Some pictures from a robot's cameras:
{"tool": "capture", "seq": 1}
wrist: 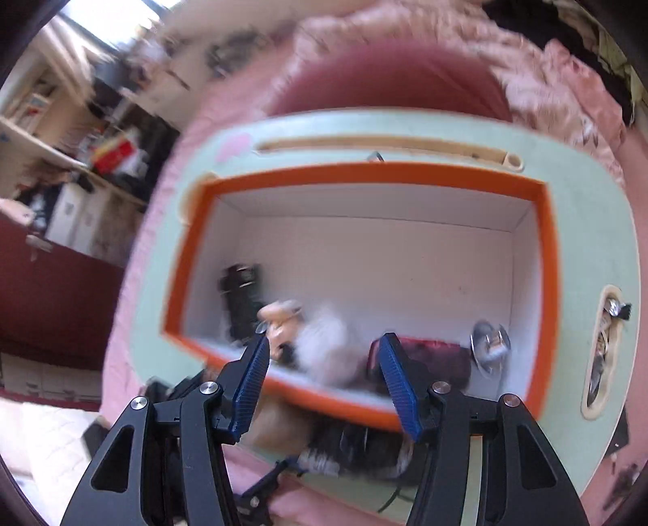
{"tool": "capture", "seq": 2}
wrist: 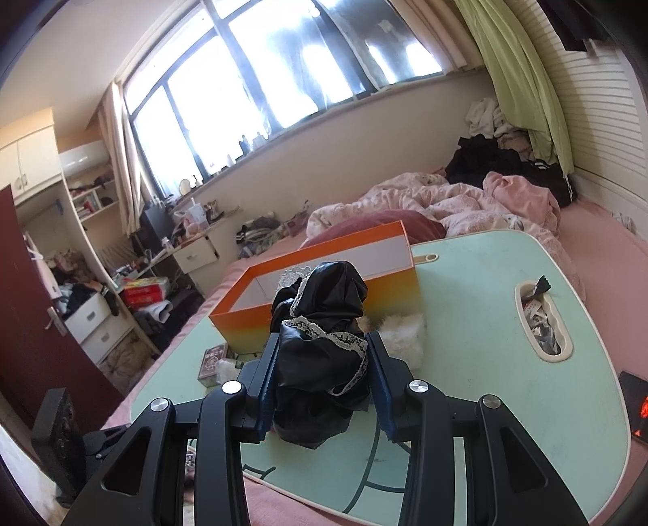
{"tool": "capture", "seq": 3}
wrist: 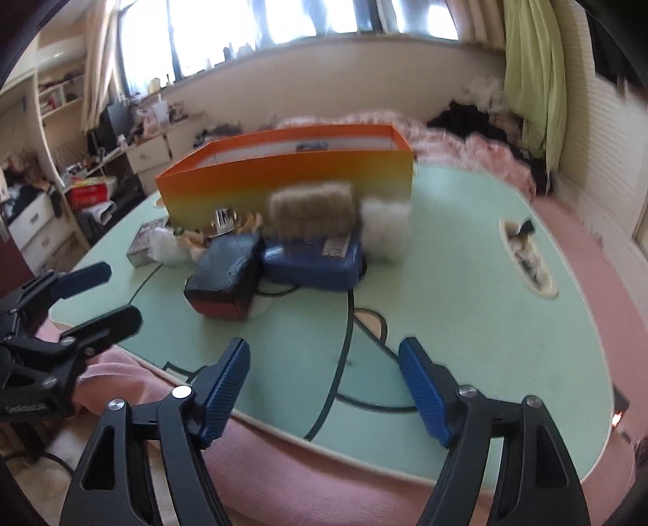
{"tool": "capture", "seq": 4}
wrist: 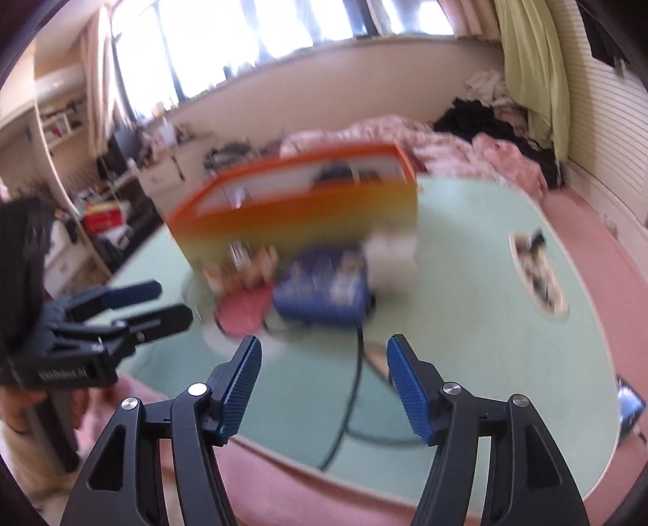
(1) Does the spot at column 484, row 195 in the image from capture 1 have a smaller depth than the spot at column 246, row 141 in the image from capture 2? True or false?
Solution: True.
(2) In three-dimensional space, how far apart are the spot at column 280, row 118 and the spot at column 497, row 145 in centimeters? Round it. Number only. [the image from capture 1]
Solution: 25
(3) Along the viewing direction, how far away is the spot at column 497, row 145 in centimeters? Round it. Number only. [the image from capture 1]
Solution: 16
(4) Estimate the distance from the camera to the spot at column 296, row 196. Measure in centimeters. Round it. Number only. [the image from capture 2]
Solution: 151
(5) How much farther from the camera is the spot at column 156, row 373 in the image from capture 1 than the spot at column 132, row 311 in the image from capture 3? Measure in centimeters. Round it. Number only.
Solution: 14
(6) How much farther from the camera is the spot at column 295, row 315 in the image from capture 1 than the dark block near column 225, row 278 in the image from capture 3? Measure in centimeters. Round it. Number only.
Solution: 4
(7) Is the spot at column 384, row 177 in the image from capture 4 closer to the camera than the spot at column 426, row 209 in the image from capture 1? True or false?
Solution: False.
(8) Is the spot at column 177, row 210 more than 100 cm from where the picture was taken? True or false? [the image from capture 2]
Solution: True.
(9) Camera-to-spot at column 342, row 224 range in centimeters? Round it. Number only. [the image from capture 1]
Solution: 19
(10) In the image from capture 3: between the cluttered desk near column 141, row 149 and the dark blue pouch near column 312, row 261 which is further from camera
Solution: cluttered desk
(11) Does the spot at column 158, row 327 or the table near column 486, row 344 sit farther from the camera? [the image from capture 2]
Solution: spot at column 158, row 327
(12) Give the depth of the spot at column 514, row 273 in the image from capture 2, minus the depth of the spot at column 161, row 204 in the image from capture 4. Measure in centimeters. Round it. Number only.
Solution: -107
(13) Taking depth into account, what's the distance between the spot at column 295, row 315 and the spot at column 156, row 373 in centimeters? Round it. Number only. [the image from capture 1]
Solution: 23
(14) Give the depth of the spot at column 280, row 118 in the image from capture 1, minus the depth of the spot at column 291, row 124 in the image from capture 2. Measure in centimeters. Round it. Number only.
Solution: -109
